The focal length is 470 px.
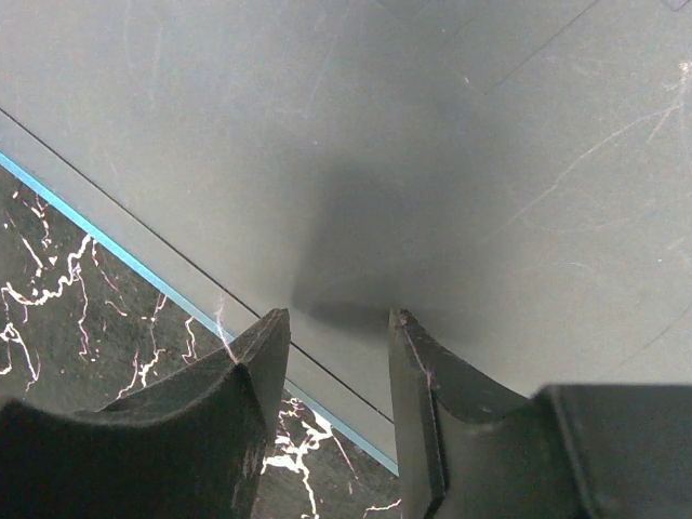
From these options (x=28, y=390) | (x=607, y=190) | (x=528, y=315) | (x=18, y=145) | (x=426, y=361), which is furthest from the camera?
(x=28, y=390)

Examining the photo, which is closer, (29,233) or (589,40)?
(589,40)

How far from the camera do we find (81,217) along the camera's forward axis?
17.3cm

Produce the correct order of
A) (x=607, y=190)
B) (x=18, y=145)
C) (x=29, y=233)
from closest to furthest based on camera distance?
(x=607, y=190)
(x=18, y=145)
(x=29, y=233)

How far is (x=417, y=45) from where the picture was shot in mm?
118

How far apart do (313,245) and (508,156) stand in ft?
0.211

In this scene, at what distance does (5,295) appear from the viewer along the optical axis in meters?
0.270

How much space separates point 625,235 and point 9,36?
0.194 metres

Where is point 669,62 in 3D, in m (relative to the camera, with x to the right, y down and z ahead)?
(0.074, -0.045, 0.104)

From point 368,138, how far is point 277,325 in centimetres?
5.8

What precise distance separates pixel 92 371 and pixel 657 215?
0.289 metres

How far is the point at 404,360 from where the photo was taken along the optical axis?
99mm

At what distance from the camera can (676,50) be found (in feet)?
0.338

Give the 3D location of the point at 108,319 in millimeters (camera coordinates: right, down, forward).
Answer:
(-128, 32, 255)

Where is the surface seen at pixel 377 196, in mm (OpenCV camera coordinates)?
(9, -18, 137)

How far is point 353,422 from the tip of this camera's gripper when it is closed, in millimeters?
51

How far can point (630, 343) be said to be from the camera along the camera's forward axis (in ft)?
0.439

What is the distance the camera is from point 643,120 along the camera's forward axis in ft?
0.362

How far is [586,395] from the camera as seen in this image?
0.033 metres

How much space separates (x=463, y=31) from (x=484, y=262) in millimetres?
62

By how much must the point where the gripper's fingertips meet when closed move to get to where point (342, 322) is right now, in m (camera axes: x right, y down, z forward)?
(0.002, 0.002, 0.010)

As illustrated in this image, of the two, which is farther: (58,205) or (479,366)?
(58,205)

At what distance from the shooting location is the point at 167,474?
0.056 m

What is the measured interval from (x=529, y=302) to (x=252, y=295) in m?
0.092

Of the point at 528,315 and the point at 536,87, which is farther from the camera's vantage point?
the point at 528,315

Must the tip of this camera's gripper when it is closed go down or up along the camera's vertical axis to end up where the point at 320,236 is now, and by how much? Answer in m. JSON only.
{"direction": "up", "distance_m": 0.026}

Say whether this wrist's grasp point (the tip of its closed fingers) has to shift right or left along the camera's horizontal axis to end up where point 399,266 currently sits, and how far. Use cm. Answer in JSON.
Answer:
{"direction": "right", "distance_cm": 2.0}
